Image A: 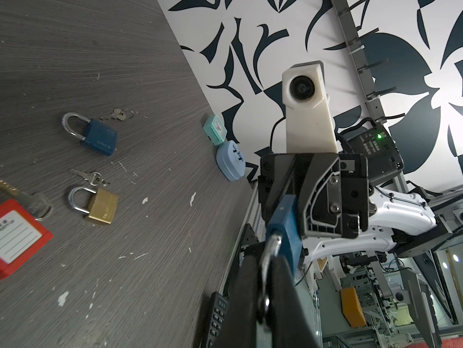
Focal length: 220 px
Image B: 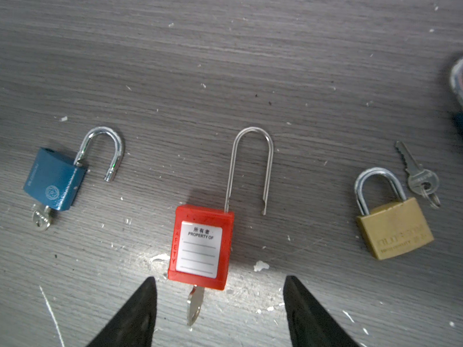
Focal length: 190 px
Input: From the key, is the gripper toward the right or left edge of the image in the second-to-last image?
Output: right
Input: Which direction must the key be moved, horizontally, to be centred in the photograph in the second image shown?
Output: left
